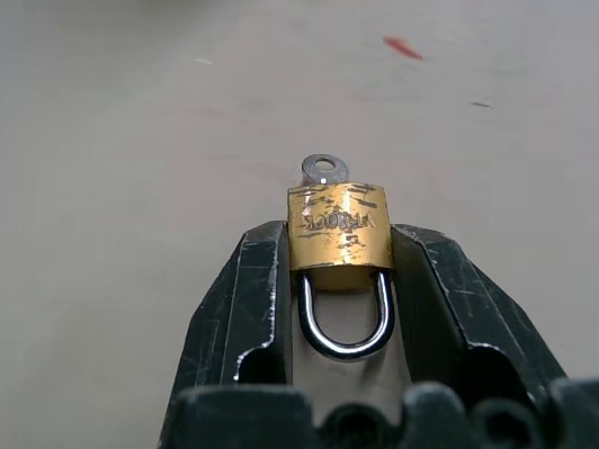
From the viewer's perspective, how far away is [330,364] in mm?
93

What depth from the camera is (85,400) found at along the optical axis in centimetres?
8.4

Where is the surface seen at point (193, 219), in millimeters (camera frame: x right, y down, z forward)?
(-25, -1, 107)

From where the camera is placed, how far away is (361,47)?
0.551 ft

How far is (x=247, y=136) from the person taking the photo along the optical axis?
129 millimetres

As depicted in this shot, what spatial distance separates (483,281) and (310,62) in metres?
0.110

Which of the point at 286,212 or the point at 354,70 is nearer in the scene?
the point at 286,212

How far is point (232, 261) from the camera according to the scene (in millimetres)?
83

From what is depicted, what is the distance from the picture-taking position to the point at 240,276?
7.7 centimetres

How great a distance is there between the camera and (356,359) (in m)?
0.089

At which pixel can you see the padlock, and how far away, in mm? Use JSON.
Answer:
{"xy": [338, 236], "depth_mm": 98}

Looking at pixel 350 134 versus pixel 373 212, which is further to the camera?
pixel 350 134

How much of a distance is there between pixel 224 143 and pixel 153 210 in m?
0.030

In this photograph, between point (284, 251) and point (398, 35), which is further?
point (398, 35)

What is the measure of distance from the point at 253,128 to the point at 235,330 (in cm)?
8.0

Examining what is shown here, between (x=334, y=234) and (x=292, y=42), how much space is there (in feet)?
0.308

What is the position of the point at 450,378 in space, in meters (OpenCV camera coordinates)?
(0.023, 0.023, 0.066)

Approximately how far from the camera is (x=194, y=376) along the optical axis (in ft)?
0.201
